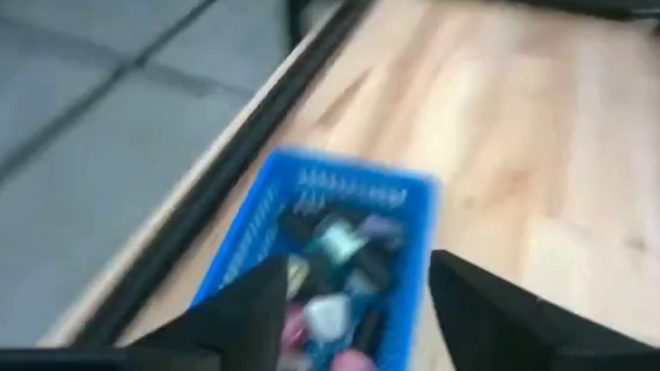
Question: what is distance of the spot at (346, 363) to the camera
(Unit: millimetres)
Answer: About 209 mm.

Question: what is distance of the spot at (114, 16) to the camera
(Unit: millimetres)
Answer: About 2239 mm.

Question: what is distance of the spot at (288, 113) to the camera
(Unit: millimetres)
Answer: About 366 mm.

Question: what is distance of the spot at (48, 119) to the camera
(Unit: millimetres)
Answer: About 1691 mm.

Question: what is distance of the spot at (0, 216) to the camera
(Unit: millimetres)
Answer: About 1363 mm.

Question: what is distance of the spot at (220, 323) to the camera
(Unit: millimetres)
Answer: About 64 mm.

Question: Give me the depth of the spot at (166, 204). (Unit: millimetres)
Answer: About 285 mm.

